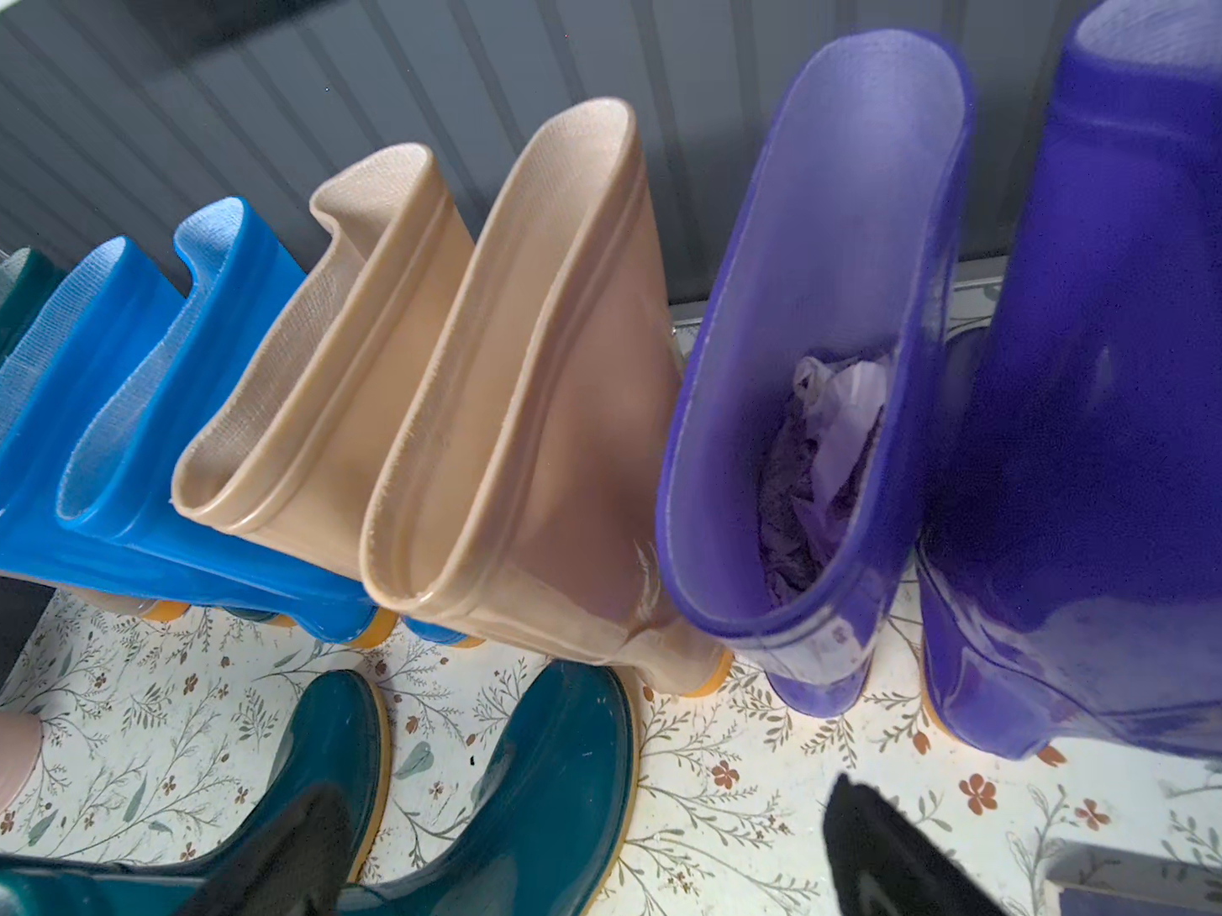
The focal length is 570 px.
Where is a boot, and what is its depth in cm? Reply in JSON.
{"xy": [280, 467], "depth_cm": 18.2}
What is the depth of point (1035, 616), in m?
0.18
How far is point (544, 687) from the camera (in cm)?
35.7
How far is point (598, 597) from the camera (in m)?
0.20
